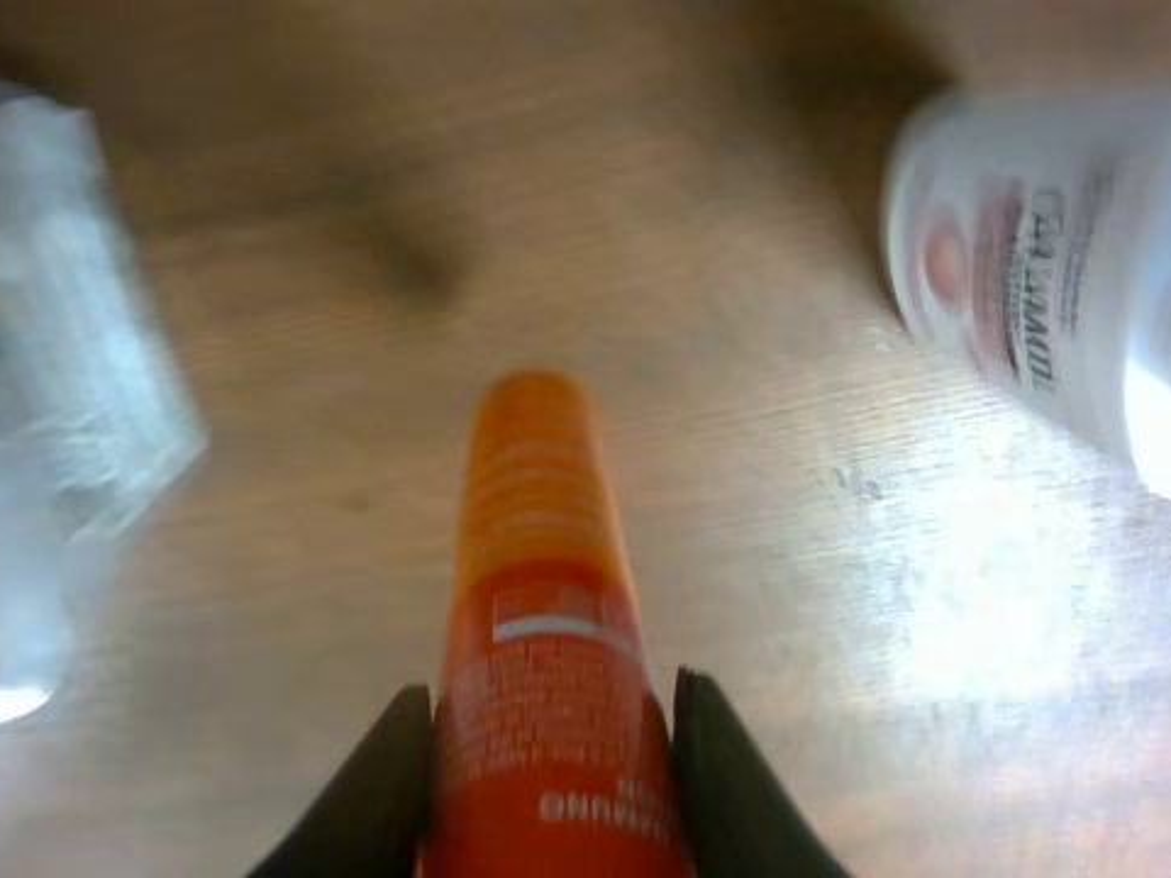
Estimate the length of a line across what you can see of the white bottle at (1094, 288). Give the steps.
True size ≈ 6.0 cm
Endpoints: (1094, 93), (1094, 442)
Size in pixels = 442 − 93 = 349 px
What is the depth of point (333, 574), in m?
0.251
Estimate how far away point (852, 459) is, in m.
0.227
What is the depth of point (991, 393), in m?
0.218
